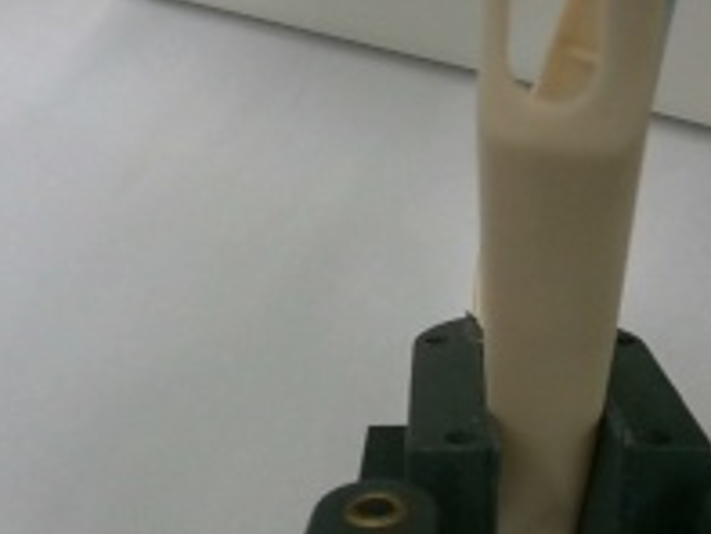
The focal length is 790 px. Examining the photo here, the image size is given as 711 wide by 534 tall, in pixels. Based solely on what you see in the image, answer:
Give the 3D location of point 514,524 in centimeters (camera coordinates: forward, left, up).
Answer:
(8.9, -1.9, -3.0)

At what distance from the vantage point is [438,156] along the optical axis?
0.261 meters

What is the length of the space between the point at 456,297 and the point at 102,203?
0.120 meters

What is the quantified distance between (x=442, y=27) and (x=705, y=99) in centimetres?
9.0

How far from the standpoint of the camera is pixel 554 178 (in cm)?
6.5

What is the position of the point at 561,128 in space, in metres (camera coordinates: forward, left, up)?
(0.062, -0.017, 0.011)

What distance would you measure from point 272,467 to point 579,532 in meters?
0.117

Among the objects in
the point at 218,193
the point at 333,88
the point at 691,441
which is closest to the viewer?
the point at 691,441

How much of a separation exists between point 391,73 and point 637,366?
0.713ft

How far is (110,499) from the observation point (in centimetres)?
19.4

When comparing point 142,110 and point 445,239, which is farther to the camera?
point 142,110

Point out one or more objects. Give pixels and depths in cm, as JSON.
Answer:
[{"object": "cream plastic utensil", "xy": [561, 261], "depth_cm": 7.0}]

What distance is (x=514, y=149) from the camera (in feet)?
0.212

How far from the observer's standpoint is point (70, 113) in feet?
0.977

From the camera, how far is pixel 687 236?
0.223m

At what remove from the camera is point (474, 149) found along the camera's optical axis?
0.260 meters

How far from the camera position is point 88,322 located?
0.232 meters

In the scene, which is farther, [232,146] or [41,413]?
[232,146]
